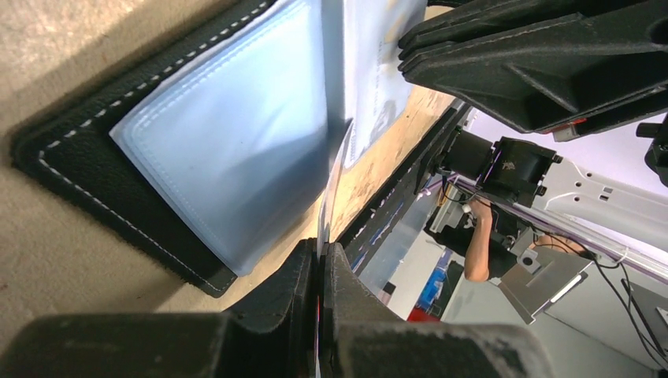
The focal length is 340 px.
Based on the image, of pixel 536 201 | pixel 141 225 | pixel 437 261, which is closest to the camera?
pixel 141 225

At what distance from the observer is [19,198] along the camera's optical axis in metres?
0.06

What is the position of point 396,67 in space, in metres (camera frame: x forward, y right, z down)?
(0.145, 0.025, -0.053)

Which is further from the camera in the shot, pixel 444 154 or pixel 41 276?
pixel 444 154

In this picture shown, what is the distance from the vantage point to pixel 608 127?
158 millimetres

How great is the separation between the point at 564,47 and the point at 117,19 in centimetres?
13.0

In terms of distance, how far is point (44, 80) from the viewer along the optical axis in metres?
0.06

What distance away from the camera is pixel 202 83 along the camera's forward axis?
74mm

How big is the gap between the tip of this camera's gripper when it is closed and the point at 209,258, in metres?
0.05

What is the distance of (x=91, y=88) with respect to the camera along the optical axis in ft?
0.21

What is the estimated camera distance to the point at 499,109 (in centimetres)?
15.5

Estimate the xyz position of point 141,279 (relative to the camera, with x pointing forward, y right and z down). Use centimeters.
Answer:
(10.2, -6.0, 2.7)

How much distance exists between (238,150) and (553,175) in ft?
1.50

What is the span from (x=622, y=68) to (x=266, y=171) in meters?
0.14

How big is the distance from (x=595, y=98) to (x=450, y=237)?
1.51 m

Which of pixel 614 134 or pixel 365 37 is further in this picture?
pixel 614 134

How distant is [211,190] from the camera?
95 mm

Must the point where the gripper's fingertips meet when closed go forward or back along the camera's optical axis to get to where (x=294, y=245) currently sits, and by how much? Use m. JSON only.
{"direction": "forward", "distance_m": 0.050}

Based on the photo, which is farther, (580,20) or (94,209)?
(580,20)

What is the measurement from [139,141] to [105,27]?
0.069 feet

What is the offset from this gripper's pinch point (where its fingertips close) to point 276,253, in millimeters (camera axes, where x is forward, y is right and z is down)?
(34, -26, 9)

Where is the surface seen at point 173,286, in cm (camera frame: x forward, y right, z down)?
(11.8, -5.8, 3.3)

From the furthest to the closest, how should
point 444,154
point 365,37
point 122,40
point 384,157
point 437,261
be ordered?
point 437,261 → point 444,154 → point 384,157 → point 365,37 → point 122,40

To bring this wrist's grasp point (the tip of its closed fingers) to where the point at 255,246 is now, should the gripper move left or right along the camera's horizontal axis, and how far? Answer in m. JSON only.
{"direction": "left", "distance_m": 0.027}

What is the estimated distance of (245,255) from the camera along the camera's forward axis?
13.6 cm

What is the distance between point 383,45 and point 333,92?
2.7cm

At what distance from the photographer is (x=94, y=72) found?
0.209 feet
